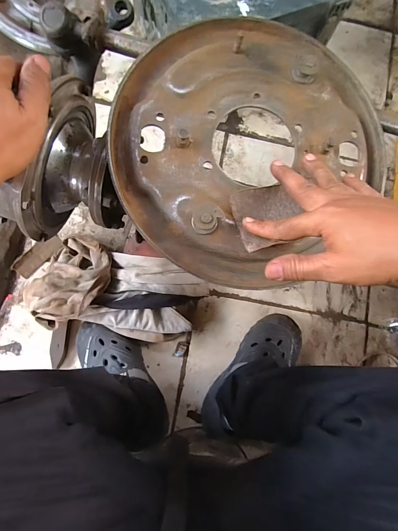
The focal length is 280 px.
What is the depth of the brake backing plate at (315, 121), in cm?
30.6
